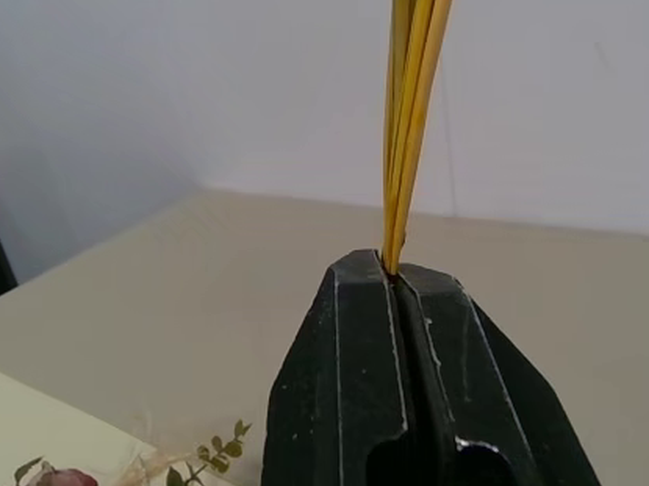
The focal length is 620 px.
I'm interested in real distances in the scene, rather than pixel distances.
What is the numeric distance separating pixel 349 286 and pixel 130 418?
42.9cm

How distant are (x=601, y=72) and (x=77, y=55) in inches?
28.26

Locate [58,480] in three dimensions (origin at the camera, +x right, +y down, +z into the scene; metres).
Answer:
(-0.133, 0.119, 0.312)

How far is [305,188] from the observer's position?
783 millimetres

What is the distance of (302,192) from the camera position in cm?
78.9

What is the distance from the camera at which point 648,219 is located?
0.560 metres

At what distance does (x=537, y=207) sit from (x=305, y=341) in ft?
1.931

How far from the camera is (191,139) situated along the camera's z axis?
33.48 inches

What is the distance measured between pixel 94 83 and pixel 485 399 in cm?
94.2

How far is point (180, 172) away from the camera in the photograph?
2.918 ft

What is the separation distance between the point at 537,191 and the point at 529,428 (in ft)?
1.917

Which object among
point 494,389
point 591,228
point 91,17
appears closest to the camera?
point 494,389

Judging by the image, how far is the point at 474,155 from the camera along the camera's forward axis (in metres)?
0.630

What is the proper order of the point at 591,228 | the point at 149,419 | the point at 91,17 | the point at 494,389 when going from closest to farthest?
the point at 494,389 → the point at 149,419 → the point at 591,228 → the point at 91,17

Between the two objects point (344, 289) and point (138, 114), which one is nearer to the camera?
point (344, 289)

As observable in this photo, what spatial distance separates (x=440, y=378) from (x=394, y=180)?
2.5 cm

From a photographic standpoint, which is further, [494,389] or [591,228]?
[591,228]

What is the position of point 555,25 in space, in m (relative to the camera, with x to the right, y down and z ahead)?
(0.204, -0.192, 0.528)

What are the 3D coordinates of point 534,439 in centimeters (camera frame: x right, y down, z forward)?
(2.1, 2.0, 6.2)

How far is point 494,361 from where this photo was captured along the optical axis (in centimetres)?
6.9

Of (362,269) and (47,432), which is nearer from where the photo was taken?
(362,269)

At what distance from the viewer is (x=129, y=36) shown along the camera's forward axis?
0.826 metres

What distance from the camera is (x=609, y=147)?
1.806ft
